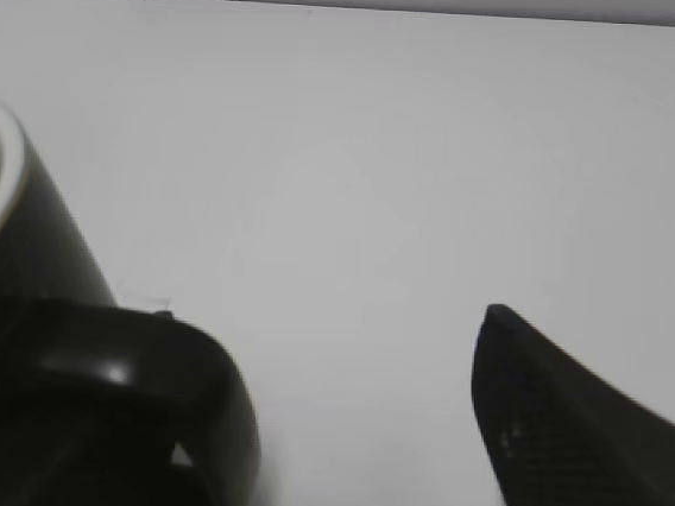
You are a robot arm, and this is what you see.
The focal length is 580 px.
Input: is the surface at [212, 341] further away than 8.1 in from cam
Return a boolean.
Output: False
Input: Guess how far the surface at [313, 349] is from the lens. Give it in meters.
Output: 0.168 m.
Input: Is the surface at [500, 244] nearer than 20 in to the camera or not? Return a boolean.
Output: True
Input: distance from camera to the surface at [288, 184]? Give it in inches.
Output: 8.7 in.
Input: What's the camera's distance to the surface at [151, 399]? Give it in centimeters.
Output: 7.8 cm.
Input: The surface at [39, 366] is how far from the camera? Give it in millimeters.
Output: 79 mm.
